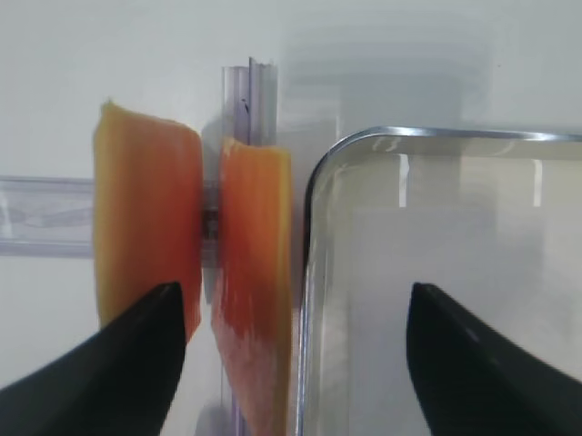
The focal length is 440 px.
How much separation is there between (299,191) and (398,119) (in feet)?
0.170

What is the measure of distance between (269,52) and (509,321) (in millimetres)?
159

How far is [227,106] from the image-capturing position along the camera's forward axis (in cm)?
18.6

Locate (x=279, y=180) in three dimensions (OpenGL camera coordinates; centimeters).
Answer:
(-0.3, 0.4, -10.0)

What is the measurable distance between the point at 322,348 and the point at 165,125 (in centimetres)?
12.8

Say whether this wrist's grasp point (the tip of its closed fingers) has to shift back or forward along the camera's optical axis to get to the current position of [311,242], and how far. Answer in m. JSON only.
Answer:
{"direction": "forward", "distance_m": 0.074}

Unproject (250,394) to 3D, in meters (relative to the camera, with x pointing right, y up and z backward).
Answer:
(-0.012, -0.057, -0.130)

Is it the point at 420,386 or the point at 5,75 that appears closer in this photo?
the point at 420,386

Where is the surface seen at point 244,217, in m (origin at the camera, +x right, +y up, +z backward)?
(-0.014, -0.006, -0.131)

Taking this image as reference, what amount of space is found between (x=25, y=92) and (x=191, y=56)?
0.238 ft

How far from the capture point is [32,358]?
0.211 meters

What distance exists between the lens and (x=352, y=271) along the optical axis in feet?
0.658

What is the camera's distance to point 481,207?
195 mm

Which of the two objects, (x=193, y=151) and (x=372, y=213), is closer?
(x=193, y=151)

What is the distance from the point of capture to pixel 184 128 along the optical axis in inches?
5.93

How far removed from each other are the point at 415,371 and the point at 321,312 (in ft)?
0.294

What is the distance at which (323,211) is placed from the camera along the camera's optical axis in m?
0.194

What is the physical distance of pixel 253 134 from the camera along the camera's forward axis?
7.28 inches

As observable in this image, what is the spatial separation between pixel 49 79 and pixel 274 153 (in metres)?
0.136

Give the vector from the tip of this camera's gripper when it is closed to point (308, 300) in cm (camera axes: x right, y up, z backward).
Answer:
(0.6, -1.8, -7.9)

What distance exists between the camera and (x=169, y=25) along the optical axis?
7.25 inches

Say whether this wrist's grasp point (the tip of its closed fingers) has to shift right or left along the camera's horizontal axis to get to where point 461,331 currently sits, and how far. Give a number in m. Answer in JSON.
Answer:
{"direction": "right", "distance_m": 0.034}

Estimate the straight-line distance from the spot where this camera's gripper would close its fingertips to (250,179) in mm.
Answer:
35

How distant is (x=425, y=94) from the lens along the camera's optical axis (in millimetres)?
186

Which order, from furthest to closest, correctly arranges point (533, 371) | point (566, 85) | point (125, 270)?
point (566, 85) > point (125, 270) > point (533, 371)

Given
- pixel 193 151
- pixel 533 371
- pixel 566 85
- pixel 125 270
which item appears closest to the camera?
pixel 533 371
